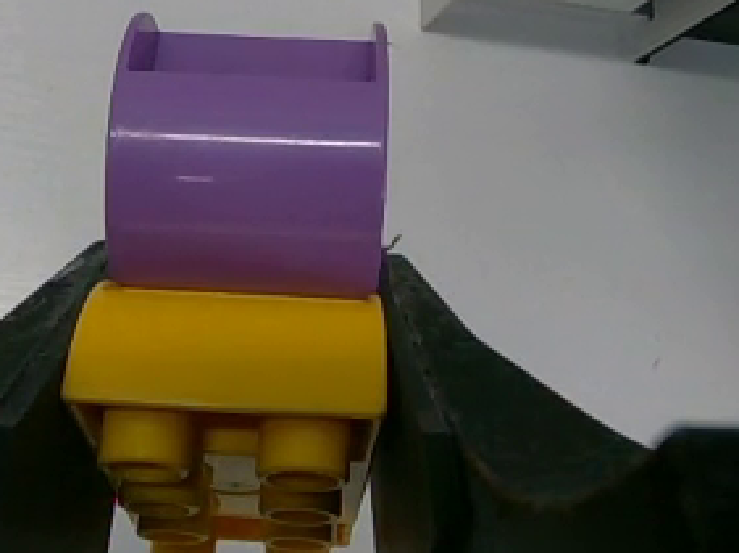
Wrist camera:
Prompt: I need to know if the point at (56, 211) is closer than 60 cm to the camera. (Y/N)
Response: Y

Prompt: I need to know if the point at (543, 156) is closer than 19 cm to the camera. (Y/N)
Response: N

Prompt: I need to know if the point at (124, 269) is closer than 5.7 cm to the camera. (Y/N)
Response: N

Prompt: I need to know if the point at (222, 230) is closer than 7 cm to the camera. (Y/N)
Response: N

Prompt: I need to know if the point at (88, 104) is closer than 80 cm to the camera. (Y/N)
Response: Y

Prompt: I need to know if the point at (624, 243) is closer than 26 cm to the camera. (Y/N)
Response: N

